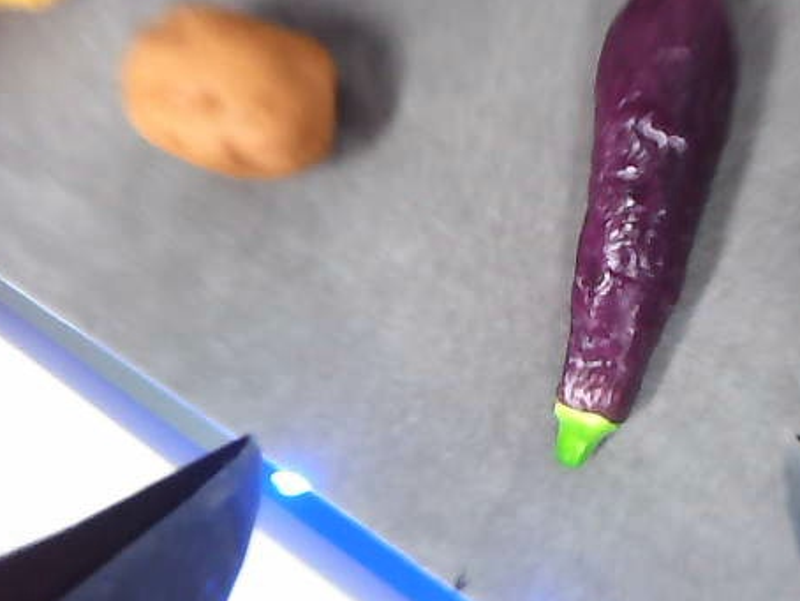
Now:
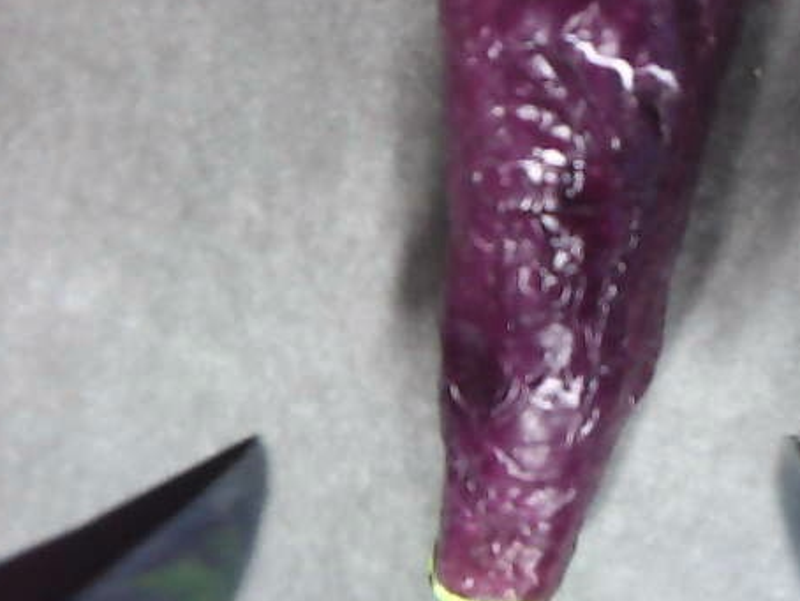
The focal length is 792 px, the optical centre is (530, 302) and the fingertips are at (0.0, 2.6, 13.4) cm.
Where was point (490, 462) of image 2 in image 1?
[593, 318]
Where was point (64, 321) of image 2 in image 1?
[391, 267]
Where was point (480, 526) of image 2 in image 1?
[585, 359]
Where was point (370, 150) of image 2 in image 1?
[556, 188]
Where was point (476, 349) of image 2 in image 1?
[591, 260]
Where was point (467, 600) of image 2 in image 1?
[573, 410]
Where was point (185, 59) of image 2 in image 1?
[480, 143]
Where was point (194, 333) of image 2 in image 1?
[455, 277]
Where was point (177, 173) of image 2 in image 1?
[464, 195]
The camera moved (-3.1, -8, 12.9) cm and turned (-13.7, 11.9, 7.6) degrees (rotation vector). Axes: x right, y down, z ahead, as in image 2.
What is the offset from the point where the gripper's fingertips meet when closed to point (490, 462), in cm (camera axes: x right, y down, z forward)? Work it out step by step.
Match in image 1: (593, 318)
Lens distortion: small
Without the rotation = (593, 318) rotated by (13.7, -11.9, -7.6) degrees = (416, 128)
Disparity in y = 128 - 462 = -334 px
Pixels from centre = 128 - 302 = -174 px
Depth = (focal length * move down - pixels from centre * move ahead) / disparity = (792 * (-8) - (-174) * 12.9) / (-334) = (-6336 - (-2244.6)) / (-334) = -4091.4 / (-334) = 12.2 cm
Right of the camera = (x - centre x) * depth / focal length = (490 - 530) * 12.2 / 792 = -0.6 cm
Down from the camera = (y - centre y) * depth / focal length = (462 - 302) * 12.2 / 792 = 2.5 cm
From the fingertips = (right, down, depth) - fingertips = (-0.6, 2.5, 12.2) - (0.0, 2.6, 13.4) = (-0.6, -0.1, -1.2) cm
If I closed now, would that point be between the fingertips? yes
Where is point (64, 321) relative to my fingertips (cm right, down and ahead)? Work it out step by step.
Match in image 1: (391, 267)
Lens distortion: small
Without the rotation = (391, 267) rotated by (13.7, -11.9, -7.6) degrees = (186, 96)
Disparity in y = 96 - 321 = -225 px
Pixels from centre = 96 - 302 = -206 px
Depth = (focal length * move down - pixels from centre * move ahead) / disparity = (792 * (-8) - (-206) * 12.9) / (-225) = (-6336 - (-2657.4)) / (-225) = -3678.6 / (-225) = 16.3 cm
Right of the camera = (x - centre x) * depth / focal length = (64 - 530) * 16.3 / 792 = -9.6 cm
Down from the camera = (y - centre y) * depth / focal length = (321 - 302) * 16.3 / 792 = 0.4 cm
From the fingertips = (right, down, depth) - fingertips = (-9.6, 0.4, 16.3) - (0.0, 2.6, 13.4) = (-9.6, -2.2, 2.9) cm
If I closed now, would that point be between the fingertips? no
